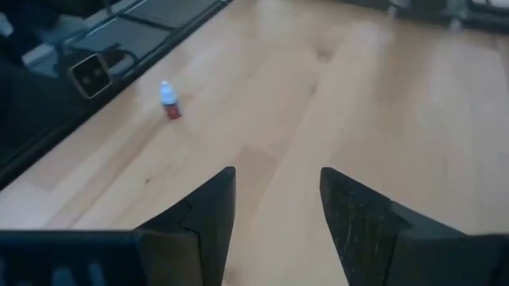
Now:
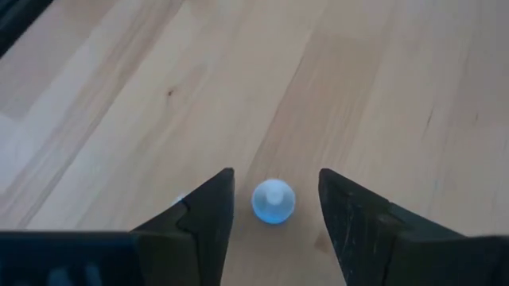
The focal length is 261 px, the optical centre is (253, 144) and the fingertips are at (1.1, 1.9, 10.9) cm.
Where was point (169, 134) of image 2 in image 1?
[143, 207]
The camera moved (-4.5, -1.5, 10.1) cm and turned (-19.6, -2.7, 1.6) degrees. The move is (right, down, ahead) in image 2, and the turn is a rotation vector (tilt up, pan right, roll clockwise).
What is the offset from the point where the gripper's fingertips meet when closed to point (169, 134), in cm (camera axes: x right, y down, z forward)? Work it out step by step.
In image 1: (143, 207)
Lens distortion: small, but the shift is too small to rely on once the turn is undone
Depth by eye ≈ 14.7 cm
Right of the camera = (x - centre x) * depth / focal length = (169 - 253) * 14.7 / 261 = -4.7 cm
Down from the camera = (y - centre y) * depth / focal length = (134 - 144) * 14.7 / 261 = -0.6 cm
Offset = (right, down, depth) - fingertips = (-4.7, -0.6, 14.7) - (1.1, 1.9, 10.9) = (-5.8, -2.5, 3.8) cm
Between the fingers? no
